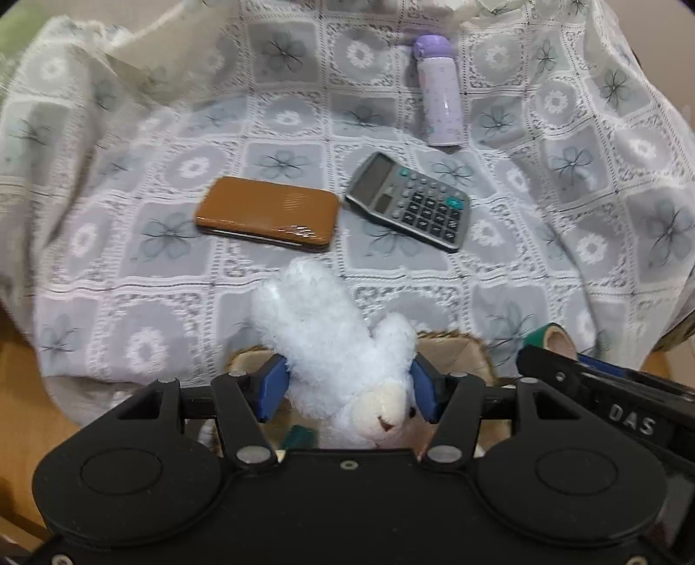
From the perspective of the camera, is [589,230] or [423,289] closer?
[423,289]

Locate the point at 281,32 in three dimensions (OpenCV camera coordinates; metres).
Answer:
(-0.102, -0.370, 0.364)

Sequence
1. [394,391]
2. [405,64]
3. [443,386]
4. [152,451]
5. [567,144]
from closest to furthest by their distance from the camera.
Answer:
[152,451]
[443,386]
[394,391]
[567,144]
[405,64]

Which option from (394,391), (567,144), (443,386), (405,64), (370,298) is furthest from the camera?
(405,64)

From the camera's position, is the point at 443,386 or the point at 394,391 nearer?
the point at 443,386

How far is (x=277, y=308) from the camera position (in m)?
0.139

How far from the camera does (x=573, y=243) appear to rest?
14.56 inches

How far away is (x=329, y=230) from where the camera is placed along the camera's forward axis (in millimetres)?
326

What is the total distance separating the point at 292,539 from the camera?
3.9cm

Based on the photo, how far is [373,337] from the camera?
5.71 inches

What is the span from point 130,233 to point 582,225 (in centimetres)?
58.1

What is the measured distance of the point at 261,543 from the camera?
37mm

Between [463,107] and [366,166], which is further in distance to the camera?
[463,107]

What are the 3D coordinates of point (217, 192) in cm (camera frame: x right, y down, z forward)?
(-14.9, -10.3, 33.3)

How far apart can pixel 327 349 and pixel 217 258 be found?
0.717 feet

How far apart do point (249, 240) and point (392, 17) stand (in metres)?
0.404

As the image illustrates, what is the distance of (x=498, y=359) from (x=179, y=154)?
0.487m

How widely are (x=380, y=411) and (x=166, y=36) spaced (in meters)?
0.554

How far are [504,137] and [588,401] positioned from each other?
1.642 feet

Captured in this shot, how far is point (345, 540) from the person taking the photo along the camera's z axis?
3.9 centimetres

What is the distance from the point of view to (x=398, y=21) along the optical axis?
1.243 feet

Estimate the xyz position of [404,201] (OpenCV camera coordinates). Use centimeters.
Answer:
(6.4, -9.9, 37.5)

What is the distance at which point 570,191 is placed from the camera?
38.1 centimetres
